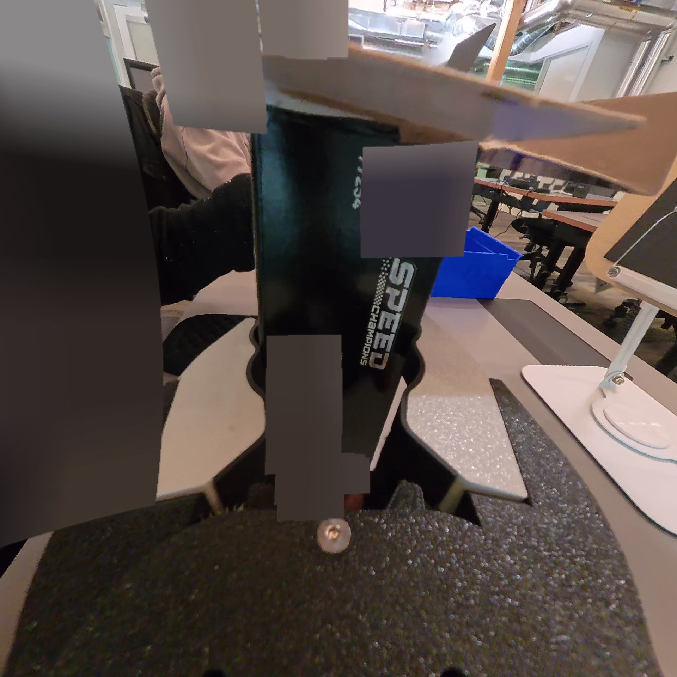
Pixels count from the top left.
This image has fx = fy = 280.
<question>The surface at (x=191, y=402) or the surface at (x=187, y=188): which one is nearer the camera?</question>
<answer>the surface at (x=191, y=402)</answer>
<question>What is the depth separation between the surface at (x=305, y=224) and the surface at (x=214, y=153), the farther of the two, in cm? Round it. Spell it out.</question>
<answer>seventy-one centimetres</answer>
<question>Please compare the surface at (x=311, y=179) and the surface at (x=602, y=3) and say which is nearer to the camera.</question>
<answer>the surface at (x=311, y=179)</answer>
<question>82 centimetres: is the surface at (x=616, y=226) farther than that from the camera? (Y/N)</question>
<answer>N</answer>
